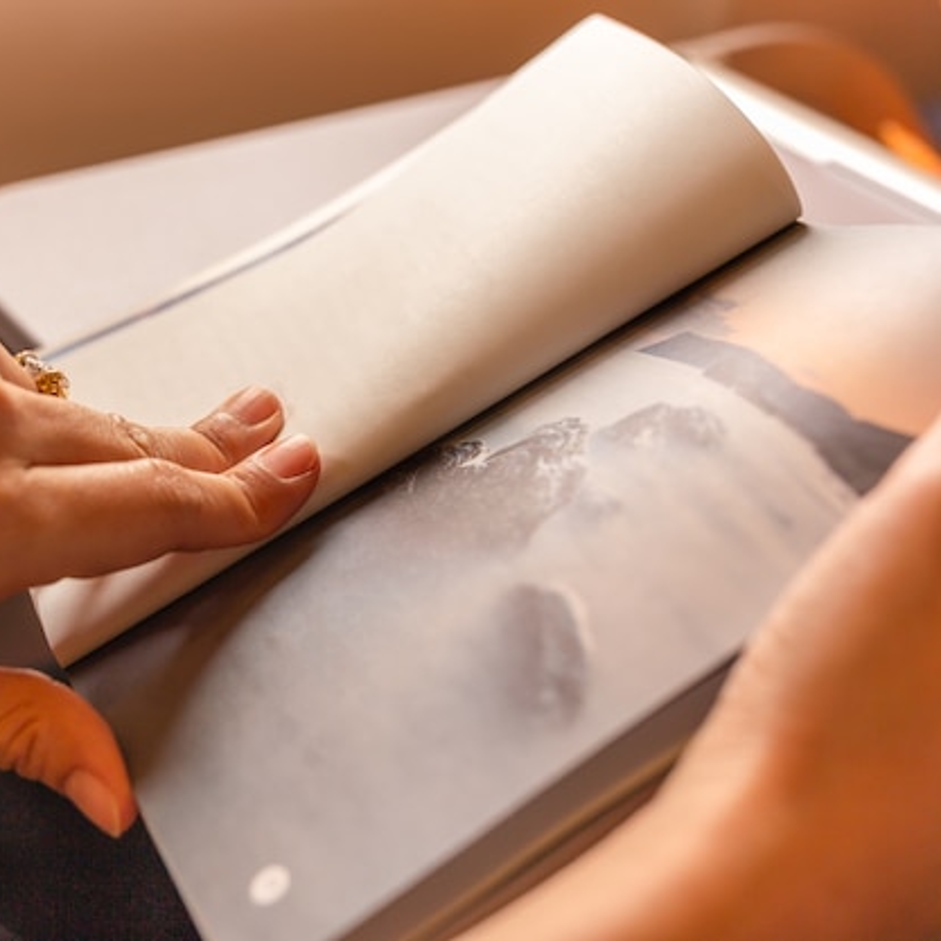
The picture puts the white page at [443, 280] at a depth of 54.2 cm.
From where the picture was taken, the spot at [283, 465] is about 51.7 cm away.
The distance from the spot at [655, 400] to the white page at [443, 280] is 7.1 cm.
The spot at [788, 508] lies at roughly 46.7 cm from the camera.
